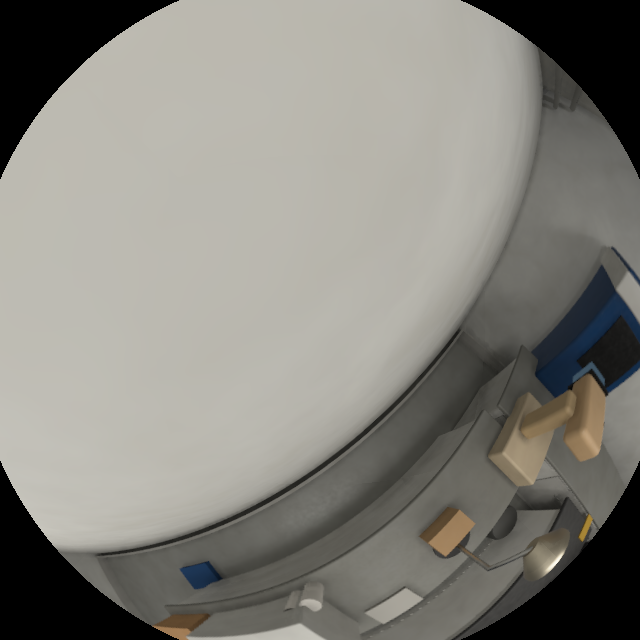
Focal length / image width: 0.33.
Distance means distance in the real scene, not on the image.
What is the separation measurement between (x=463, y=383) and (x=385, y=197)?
271.4 centimetres

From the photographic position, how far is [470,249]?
1.004ft

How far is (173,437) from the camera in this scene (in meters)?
0.103

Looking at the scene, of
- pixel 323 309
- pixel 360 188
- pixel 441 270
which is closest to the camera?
pixel 360 188

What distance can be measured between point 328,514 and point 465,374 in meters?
2.188

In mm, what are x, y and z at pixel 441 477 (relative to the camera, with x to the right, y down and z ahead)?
(737, 955, 873)

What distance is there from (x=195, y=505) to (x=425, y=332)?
0.650 m

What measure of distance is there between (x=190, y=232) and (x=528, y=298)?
8.546 ft

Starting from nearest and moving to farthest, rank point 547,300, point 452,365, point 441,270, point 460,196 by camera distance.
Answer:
point 460,196, point 441,270, point 547,300, point 452,365

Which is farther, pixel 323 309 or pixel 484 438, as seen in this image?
pixel 484 438

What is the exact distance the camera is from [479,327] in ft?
7.095

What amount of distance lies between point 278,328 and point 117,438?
0.125m

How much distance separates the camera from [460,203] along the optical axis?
0.534ft

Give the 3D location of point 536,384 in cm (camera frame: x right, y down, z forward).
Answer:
(186.6, 55.6, 106.0)

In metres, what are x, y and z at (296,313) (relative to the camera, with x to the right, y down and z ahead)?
(-0.012, -0.003, 0.111)

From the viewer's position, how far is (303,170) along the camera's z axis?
62 mm

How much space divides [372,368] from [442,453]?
61.83 inches

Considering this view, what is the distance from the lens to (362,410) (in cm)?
57.9

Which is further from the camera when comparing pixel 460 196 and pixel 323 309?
pixel 460 196

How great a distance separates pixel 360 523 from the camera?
1.045m

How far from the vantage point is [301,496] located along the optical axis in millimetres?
1477

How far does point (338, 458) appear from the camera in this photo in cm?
156.9

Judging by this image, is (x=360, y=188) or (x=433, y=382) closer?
(x=360, y=188)
